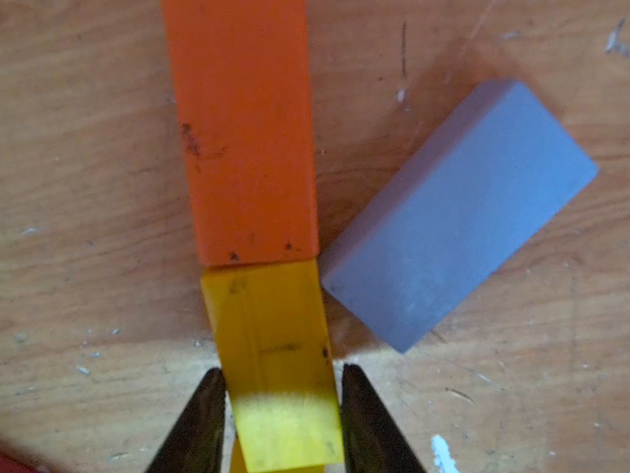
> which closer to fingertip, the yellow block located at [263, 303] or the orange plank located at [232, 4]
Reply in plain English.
I'd say the yellow block.
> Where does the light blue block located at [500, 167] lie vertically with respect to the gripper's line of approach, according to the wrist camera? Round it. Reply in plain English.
0.06m up in the tool frame.
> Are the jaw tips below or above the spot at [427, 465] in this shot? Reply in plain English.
In the shot, the jaw tips are above the spot at [427, 465].
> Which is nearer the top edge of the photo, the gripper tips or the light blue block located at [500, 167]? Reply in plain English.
The light blue block located at [500, 167] is closer to the top edge than the gripper tips.
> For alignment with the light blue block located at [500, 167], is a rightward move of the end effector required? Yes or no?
yes
